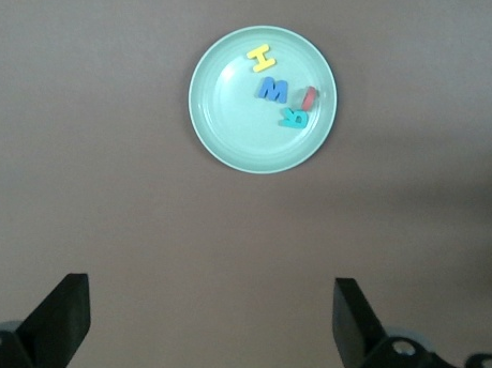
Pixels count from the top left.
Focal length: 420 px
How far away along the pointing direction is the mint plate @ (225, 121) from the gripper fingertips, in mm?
About 433 mm.
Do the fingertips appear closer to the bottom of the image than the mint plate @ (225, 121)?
Yes.
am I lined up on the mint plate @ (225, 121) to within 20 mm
No.
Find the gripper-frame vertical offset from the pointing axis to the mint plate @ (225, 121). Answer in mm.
Up: 53 mm.
